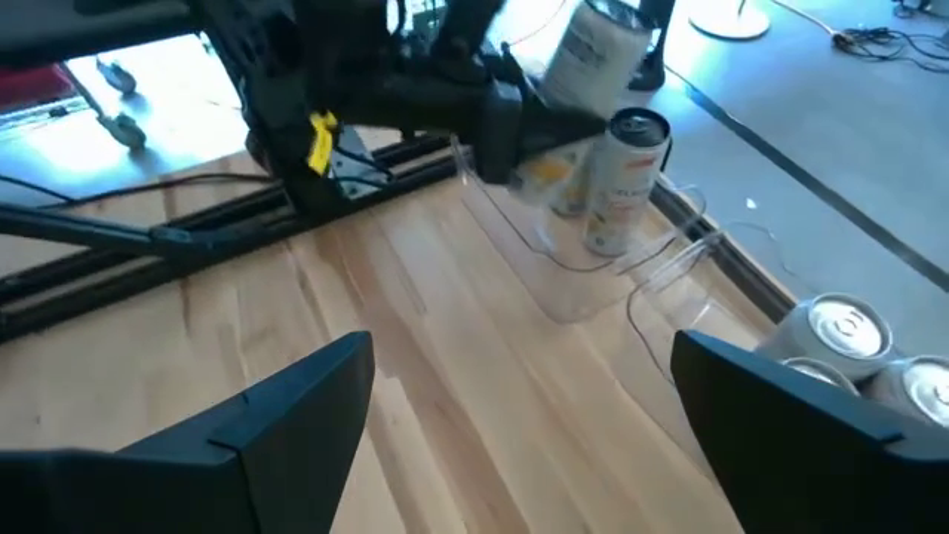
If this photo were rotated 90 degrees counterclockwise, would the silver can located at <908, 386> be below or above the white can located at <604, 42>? above
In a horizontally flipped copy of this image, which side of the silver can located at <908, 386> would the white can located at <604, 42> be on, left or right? right
